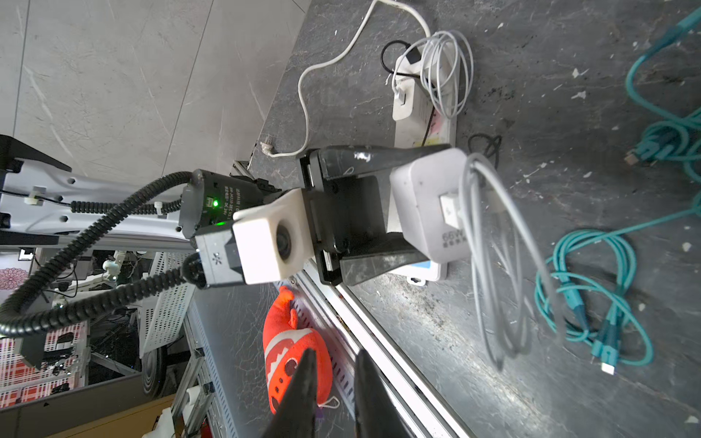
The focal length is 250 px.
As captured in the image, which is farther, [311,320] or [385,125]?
[311,320]

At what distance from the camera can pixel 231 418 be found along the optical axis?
60.6 cm

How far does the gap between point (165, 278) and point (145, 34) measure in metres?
0.64

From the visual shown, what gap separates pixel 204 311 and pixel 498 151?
0.86 m

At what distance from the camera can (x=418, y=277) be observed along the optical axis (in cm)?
34.6

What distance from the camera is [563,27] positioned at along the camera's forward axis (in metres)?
0.27

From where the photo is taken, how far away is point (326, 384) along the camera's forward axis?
37.5 centimetres

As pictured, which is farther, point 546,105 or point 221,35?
point 221,35

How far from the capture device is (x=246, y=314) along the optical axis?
2.037 ft

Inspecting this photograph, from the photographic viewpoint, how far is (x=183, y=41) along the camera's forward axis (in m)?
0.57

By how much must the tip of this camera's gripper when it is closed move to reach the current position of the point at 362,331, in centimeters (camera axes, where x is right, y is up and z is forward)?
(4.4, -12.0, 30.1)

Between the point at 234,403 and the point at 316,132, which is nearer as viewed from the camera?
the point at 316,132

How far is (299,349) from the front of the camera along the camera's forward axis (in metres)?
0.38

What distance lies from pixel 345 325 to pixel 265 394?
0.28 m

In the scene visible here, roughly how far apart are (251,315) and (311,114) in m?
0.47

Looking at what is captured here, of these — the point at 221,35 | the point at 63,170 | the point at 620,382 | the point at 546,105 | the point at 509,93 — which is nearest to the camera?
the point at 620,382

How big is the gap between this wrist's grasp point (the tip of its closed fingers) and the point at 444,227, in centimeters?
7.6

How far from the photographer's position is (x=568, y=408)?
0.24m

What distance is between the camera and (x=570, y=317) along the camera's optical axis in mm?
243

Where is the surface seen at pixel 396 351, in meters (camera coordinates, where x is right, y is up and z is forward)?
(0.088, -0.179, 0.353)

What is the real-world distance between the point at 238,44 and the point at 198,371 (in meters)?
0.89

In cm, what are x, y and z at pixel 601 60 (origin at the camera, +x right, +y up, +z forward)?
(27.0, 15.1, 25.0)

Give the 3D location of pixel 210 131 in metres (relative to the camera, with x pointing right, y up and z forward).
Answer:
(-0.354, 0.232, 0.698)

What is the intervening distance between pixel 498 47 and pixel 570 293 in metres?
0.28

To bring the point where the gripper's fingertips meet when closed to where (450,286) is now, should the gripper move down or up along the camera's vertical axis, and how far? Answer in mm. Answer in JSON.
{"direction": "down", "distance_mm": 31}

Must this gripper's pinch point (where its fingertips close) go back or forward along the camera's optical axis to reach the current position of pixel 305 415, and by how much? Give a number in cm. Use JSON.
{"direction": "back", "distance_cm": 2.4}

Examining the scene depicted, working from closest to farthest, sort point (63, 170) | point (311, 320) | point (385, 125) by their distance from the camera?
1. point (63, 170)
2. point (385, 125)
3. point (311, 320)
